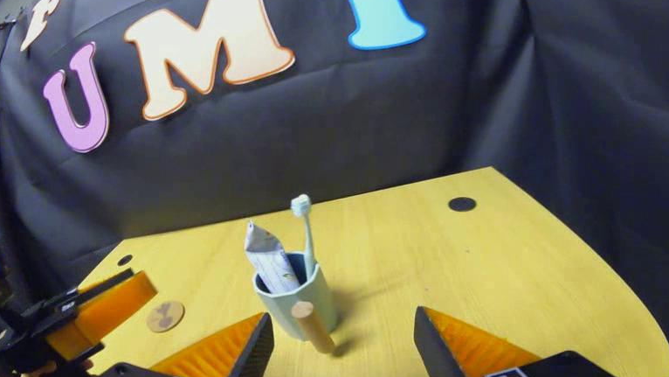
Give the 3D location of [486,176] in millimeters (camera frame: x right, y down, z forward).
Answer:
(339, -34, 561)

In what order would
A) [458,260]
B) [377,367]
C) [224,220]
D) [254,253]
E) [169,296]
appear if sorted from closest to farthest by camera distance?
[377,367], [254,253], [458,260], [169,296], [224,220]

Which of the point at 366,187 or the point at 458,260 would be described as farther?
the point at 366,187

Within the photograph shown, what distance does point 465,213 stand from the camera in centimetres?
44.7

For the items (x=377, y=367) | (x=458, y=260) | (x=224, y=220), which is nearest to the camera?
(x=377, y=367)

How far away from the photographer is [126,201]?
58.6cm

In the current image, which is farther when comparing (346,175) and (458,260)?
(346,175)

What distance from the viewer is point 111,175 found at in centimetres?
54.6

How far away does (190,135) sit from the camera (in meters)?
0.580

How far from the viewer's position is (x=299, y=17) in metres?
0.502

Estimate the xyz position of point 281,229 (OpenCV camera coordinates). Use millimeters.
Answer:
(-107, 94, 553)

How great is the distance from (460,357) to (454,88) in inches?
24.92

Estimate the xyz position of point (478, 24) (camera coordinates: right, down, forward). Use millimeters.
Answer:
(344, -459, 500)

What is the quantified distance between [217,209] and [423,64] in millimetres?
625

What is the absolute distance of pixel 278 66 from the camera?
539 millimetres

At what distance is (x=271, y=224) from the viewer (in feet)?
1.930

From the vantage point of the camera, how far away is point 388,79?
21.90 inches

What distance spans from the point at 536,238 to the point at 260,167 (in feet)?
1.867

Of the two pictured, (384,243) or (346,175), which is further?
(346,175)

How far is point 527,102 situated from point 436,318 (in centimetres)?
71.5

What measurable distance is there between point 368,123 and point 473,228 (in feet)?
1.102

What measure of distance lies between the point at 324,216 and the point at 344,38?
0.436m

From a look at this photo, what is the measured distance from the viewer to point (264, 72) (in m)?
0.541
